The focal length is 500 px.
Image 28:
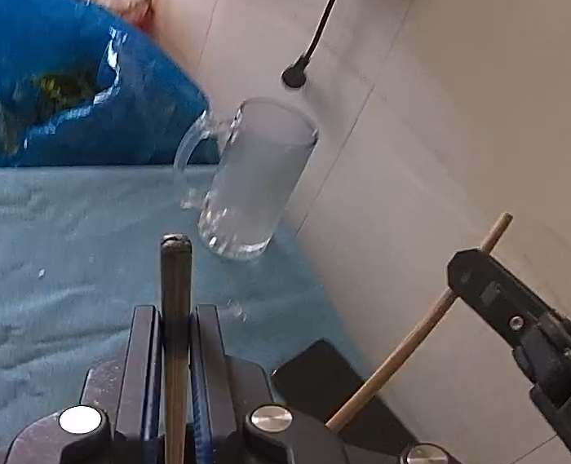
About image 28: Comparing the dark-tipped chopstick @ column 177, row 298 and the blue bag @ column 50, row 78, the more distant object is the blue bag.
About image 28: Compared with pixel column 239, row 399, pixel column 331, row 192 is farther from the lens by 605 mm.
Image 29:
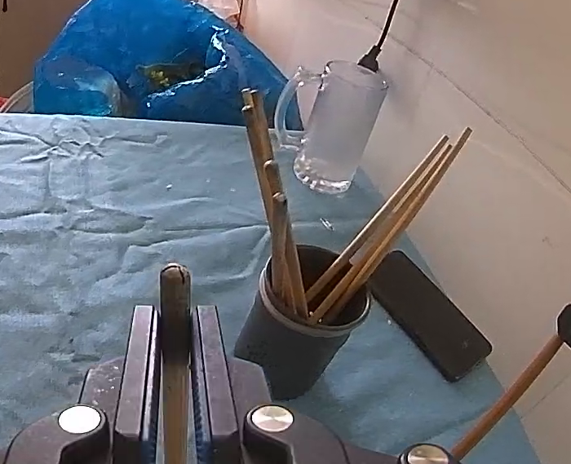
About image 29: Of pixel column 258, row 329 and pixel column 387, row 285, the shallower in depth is pixel column 258, row 329.
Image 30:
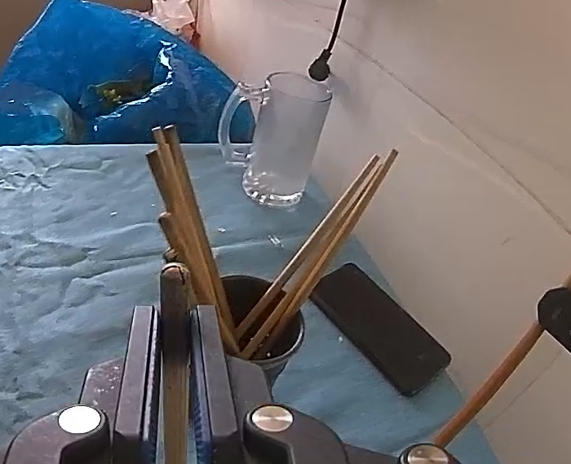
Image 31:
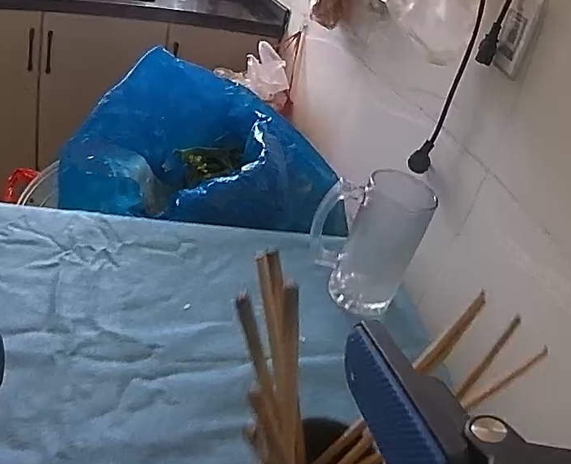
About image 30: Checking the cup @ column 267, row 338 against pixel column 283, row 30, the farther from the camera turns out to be pixel column 283, row 30.
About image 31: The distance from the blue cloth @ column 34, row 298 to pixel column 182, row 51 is 1110 mm.
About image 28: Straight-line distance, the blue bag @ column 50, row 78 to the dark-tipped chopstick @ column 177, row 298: 725 mm.
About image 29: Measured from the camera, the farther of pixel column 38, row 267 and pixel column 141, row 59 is pixel column 141, row 59.
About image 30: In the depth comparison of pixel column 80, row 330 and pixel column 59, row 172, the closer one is pixel column 80, row 330.
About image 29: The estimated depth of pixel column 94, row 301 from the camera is 397 mm.
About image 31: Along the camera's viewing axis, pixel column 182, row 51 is 1376 mm out.
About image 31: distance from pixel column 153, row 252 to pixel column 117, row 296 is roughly 86 mm
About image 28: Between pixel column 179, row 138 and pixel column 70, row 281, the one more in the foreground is pixel column 70, row 281.
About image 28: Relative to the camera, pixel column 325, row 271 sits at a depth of 723 mm.
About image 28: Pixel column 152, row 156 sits 653 mm from the camera.
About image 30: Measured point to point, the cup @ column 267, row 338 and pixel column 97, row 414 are 296 mm apart.
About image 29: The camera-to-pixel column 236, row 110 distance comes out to 762 mm.
